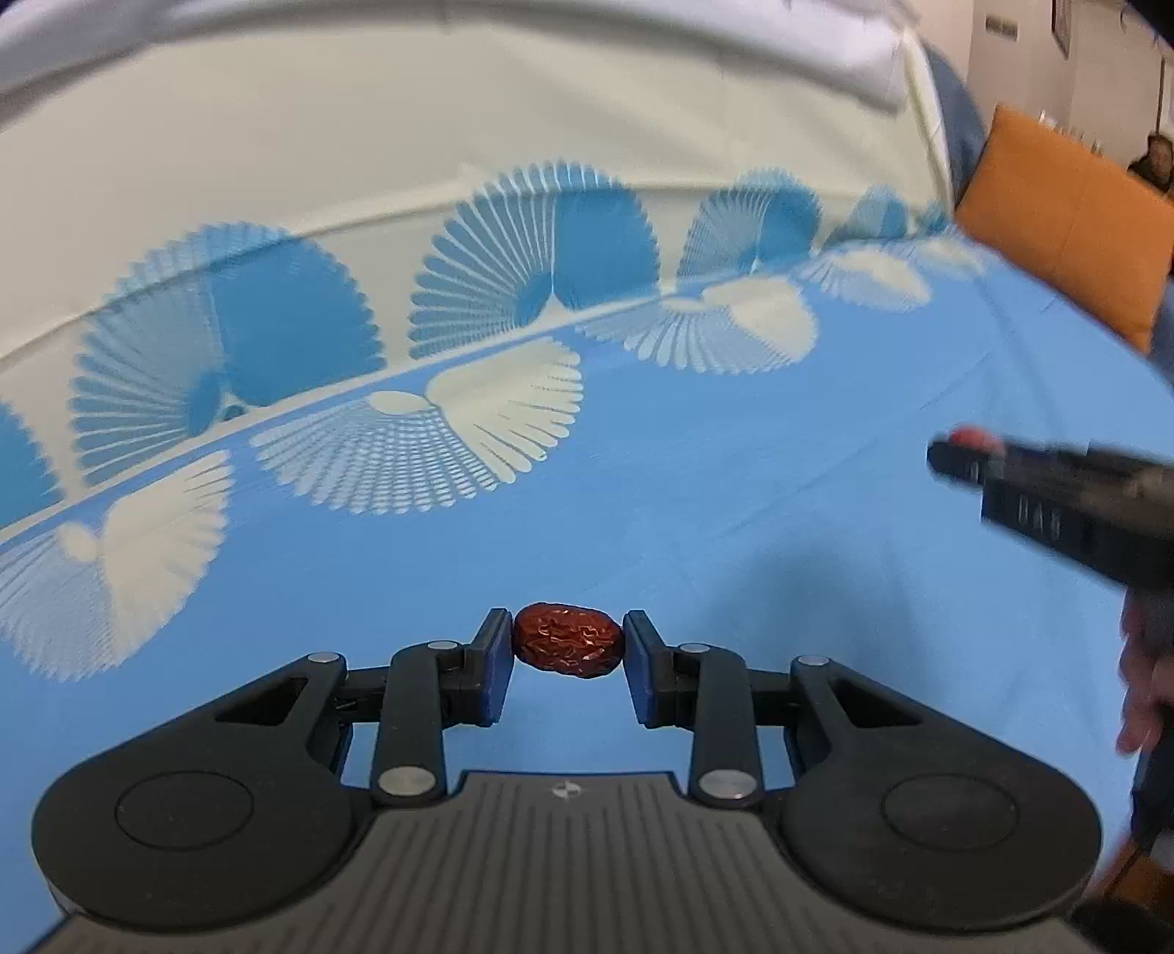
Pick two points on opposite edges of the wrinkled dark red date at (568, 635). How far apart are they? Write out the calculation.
True size ≈ 1.8 cm
Edge pixels: (562, 674), (573, 606)
Apparent size = sqrt((573 - 562)^2 + (674 - 606)^2) = 69 px
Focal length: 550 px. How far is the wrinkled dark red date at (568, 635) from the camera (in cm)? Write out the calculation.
Distance = focal length * true size / apparent size = 550 * 1.8 / 69 = 14.3 cm
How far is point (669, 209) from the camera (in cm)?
51.9
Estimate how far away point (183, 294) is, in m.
0.31
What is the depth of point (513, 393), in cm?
43.7
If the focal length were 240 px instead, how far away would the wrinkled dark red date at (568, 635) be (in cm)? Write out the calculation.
Distance = focal length * true size / apparent size = 240 * 1.8 / 69 = 6.3 cm
